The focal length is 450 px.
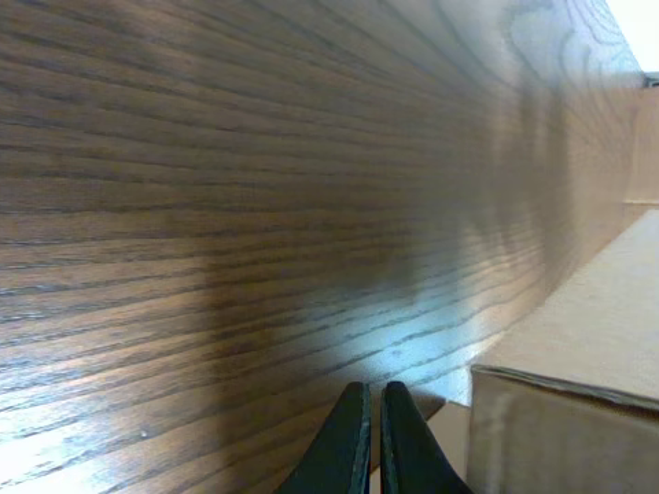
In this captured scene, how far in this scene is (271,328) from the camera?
0.538ft

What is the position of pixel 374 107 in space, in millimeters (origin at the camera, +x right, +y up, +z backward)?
(19, 60, -190)

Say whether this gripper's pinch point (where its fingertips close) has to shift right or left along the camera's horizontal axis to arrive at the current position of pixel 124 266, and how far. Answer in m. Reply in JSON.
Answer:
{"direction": "left", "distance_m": 0.061}

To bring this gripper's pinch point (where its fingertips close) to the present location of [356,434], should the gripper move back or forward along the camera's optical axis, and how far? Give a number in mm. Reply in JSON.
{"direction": "back", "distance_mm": 24}

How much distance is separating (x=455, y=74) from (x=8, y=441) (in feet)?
0.78

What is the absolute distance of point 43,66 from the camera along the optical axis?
102 millimetres

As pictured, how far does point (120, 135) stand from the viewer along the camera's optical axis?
0.12m

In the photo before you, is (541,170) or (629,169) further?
(629,169)

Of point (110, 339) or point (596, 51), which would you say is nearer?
point (110, 339)

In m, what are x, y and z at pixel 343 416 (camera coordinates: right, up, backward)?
(0.003, -0.029, -0.076)

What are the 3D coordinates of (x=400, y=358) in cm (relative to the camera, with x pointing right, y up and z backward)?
(3.9, -6.0, -23.9)

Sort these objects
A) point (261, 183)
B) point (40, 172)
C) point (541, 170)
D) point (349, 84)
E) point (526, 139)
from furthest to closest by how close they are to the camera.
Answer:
1. point (541, 170)
2. point (526, 139)
3. point (349, 84)
4. point (261, 183)
5. point (40, 172)

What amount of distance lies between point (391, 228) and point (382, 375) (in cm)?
7.6

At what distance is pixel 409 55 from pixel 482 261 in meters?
0.16

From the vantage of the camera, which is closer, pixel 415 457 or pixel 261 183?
pixel 415 457

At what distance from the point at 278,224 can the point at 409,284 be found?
0.332 feet

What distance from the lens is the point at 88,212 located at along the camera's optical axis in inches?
4.44

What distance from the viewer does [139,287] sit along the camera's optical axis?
0.410ft

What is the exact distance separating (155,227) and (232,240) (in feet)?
0.09

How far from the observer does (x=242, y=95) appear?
0.14m

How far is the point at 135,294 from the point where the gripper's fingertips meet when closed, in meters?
0.07

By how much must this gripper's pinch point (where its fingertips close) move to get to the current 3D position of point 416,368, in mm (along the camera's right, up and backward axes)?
(42, -37, -160)

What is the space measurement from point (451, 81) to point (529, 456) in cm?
21.8

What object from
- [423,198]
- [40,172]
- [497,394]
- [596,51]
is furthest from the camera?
[596,51]

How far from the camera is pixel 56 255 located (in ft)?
0.36

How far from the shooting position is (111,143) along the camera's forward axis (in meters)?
0.11

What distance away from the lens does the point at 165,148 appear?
0.12 m
